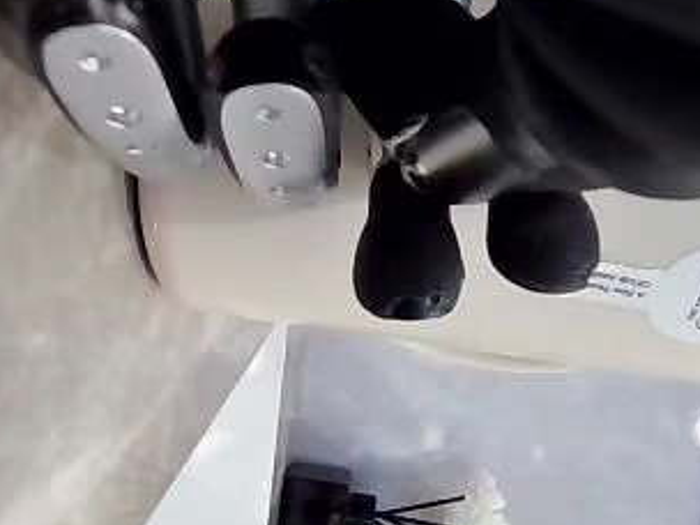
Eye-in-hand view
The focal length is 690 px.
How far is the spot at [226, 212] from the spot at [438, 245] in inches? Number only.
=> 2.0
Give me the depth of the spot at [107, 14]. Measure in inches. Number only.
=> 3.1
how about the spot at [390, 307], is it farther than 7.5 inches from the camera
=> No
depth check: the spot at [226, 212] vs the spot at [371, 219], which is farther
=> spot at [226, 212]
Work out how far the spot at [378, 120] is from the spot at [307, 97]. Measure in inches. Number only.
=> 0.6
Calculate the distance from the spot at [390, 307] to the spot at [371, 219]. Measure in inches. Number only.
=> 0.5
